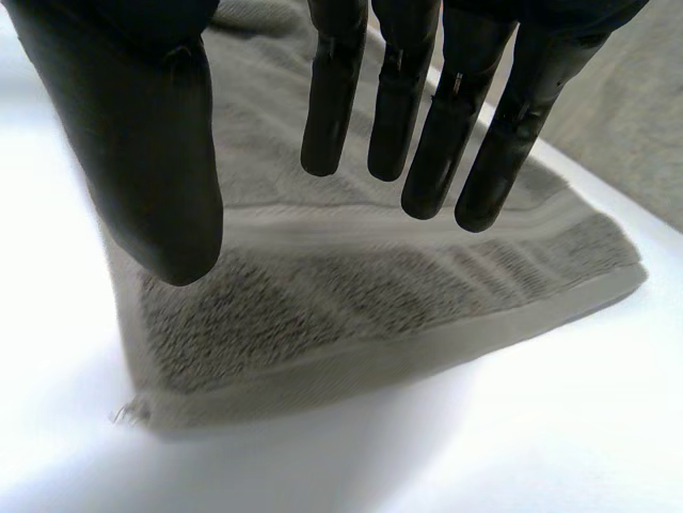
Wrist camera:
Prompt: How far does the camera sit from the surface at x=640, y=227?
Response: About 22.5 inches

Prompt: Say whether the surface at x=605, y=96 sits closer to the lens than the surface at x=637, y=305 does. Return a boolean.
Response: False

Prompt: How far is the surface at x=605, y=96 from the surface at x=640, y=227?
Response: About 8.5 inches

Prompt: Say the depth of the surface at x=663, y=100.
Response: About 23.2 inches

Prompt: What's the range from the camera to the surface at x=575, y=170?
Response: About 25.7 inches

